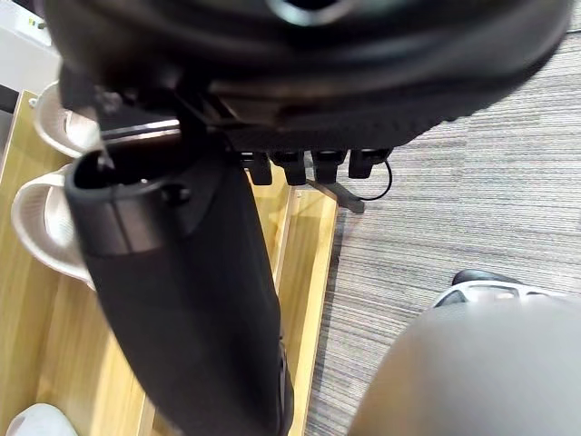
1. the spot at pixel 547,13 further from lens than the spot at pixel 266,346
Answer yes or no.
no
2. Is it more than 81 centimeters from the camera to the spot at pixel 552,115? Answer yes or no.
no
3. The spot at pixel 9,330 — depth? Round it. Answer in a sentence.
The camera's distance to the spot at pixel 9,330 comes out to 28 centimeters.
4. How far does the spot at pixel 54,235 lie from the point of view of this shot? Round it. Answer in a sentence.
From the lens, the spot at pixel 54,235 is about 24 centimeters away.
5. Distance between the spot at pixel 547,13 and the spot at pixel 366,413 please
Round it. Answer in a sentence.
The segment joining the spot at pixel 547,13 and the spot at pixel 366,413 has a length of 12 centimeters.
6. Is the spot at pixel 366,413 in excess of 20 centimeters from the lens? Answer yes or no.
no
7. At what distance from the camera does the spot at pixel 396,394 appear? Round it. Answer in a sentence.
Measured from the camera, the spot at pixel 396,394 is 10 centimeters away.
